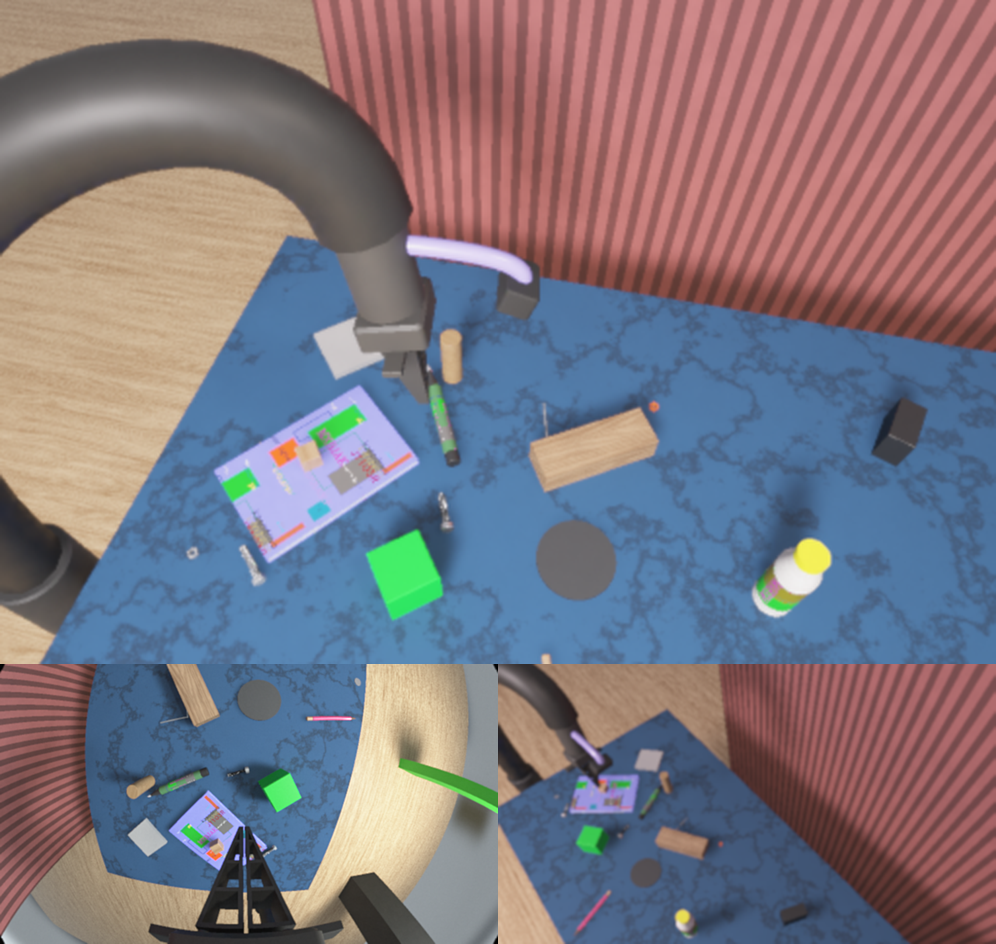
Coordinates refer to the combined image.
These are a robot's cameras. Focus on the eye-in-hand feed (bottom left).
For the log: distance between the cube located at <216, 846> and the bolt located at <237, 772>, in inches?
7 in
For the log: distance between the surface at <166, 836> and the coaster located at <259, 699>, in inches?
15 in
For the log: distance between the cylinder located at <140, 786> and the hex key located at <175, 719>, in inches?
6 in
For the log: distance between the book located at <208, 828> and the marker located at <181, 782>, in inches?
5 in
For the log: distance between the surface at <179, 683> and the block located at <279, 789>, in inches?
11 in
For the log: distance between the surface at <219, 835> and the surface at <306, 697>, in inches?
14 in
